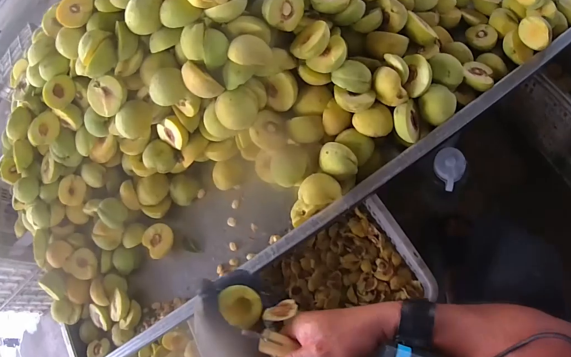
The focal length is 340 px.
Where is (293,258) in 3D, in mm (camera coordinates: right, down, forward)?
(18, 177, 745)

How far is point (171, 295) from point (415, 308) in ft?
1.348

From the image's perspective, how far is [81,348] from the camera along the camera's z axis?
53.3 centimetres

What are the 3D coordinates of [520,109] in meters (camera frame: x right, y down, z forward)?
(0.555, -0.181, 0.663)

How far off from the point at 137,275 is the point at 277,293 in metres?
0.308

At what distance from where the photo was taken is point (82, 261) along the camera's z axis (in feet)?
1.784

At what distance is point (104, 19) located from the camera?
417mm

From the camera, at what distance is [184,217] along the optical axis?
59.0 cm

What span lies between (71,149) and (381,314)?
1.835 feet

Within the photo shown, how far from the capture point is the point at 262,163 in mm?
524

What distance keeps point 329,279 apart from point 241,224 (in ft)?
0.855

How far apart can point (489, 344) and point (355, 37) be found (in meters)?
0.432

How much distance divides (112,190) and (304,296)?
453mm

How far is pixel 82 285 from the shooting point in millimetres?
557

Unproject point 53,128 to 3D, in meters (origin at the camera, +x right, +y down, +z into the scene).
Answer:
(-0.399, -0.099, 0.490)

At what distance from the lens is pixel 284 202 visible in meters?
0.522

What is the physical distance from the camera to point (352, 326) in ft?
1.002

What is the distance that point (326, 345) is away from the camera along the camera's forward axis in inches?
11.73
